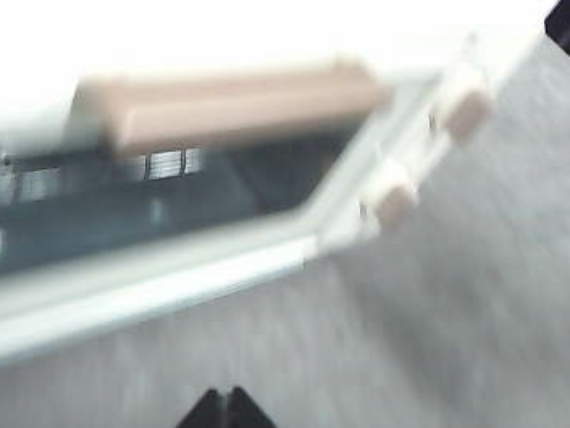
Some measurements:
Relative to the camera, point x=354, y=375 sits at a depth of 42.6 centimeters.
Measured point to point, point x=62, y=42 and point x=549, y=131 are 66.5 centimeters apart.
The photo places point x=472, y=352 at a depth of 49.3 centimeters.
The camera sees point x=549, y=131 at a depth of 76.4 centimeters.
A straight line from point x=83, y=396 to point x=354, y=375 would be 16.4 centimeters long.
